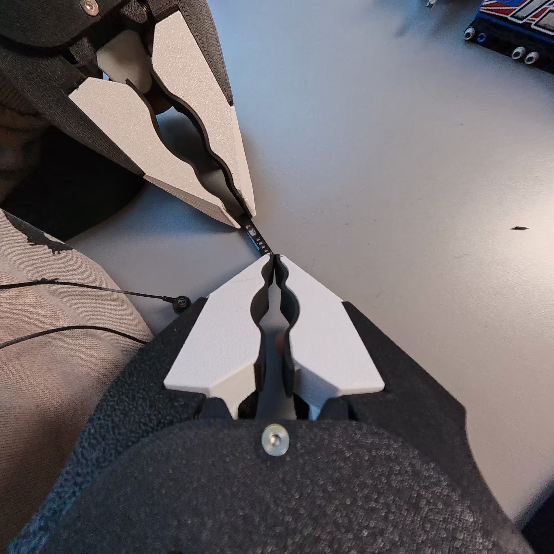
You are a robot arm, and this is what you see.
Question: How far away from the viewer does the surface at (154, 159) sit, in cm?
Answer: ~12.6cm.

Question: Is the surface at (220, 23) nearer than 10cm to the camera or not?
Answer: No.

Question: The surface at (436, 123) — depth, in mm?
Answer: ~152mm.

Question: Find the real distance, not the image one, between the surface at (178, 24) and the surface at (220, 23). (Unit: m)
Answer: ~0.142m.

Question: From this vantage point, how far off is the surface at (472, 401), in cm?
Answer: ~12.6cm.

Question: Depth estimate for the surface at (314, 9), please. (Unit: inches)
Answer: ~7.3in.

